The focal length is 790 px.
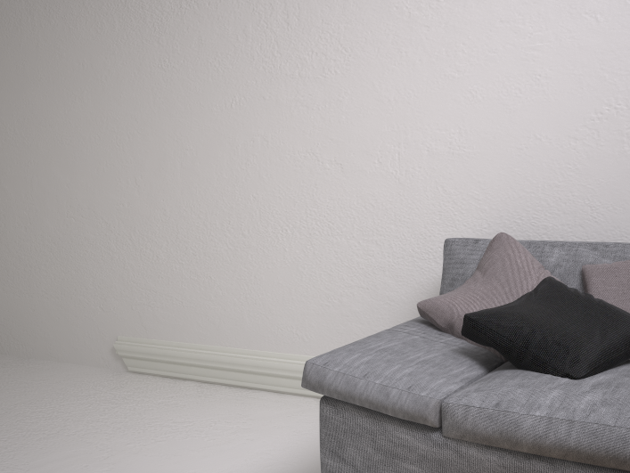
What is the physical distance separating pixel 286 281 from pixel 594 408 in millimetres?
1979

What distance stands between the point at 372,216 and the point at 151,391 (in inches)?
56.0

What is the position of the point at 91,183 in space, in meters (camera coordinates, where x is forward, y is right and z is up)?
(4.26, -1.19, 0.28)

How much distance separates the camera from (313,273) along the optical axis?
3525 mm

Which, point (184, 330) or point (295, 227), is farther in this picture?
point (184, 330)

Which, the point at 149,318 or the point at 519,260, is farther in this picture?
the point at 149,318

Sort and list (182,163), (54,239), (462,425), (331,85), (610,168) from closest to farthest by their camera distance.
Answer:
(462,425)
(610,168)
(331,85)
(182,163)
(54,239)

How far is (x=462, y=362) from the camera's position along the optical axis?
2221mm

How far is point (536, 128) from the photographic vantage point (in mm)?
2915

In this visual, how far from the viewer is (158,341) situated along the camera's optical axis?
4.09 meters

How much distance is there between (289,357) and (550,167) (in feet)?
4.84

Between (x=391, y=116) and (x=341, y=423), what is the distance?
59.8 inches

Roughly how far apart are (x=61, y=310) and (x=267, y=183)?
1.64m

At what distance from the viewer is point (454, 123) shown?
3.09 metres

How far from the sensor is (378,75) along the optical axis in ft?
10.7

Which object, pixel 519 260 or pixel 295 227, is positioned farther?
pixel 295 227

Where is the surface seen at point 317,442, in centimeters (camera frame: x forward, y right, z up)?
(298, 1, -78)

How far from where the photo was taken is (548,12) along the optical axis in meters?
2.86

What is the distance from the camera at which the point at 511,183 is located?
2.99m

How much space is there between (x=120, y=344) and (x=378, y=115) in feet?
6.31

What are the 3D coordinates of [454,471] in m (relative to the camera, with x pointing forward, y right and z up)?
(1.94, 0.35, -0.59)

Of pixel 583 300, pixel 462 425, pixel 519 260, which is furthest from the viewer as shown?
pixel 519 260

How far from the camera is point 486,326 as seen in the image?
2.19 metres
